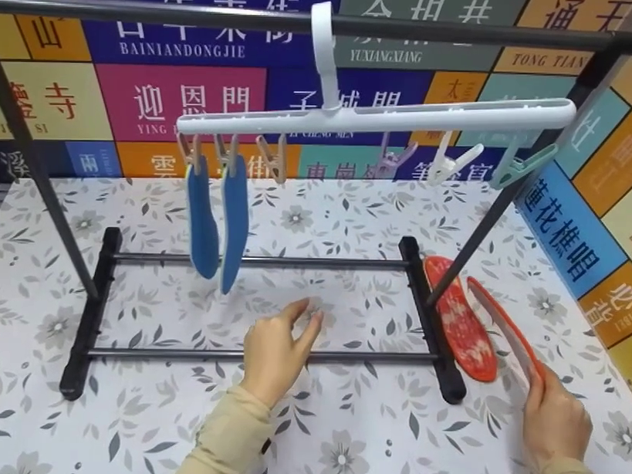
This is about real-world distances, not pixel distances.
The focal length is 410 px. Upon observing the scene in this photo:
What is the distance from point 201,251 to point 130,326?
0.194 metres

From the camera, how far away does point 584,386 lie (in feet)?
2.372

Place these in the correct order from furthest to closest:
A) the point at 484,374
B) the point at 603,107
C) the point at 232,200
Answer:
1. the point at 603,107
2. the point at 484,374
3. the point at 232,200

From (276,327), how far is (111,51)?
1.858 ft

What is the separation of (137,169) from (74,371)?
47.2 centimetres

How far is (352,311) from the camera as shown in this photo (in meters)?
0.736

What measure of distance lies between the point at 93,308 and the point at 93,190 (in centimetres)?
32.6

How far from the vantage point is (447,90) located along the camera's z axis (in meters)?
0.838

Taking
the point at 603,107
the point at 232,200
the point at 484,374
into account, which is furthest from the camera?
the point at 603,107

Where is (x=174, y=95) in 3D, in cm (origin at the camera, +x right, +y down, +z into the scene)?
(-27.2, -27.1, 75.5)

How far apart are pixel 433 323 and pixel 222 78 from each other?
1.899 feet

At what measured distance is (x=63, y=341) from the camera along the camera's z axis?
1.985ft

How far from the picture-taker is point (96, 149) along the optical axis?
32.23 inches

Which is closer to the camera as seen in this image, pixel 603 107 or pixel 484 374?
pixel 484 374

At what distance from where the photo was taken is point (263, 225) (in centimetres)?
83.1

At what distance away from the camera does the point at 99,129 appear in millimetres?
781

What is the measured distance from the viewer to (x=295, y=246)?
31.95 inches

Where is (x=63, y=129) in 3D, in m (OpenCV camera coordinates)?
(-0.514, -0.219, 0.770)

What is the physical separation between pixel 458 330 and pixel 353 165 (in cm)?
42.2

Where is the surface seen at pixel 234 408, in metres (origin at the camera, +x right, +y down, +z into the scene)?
(-0.087, 0.184, 0.427)

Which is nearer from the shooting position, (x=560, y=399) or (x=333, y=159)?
(x=560, y=399)

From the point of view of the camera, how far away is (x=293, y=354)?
1.544 feet
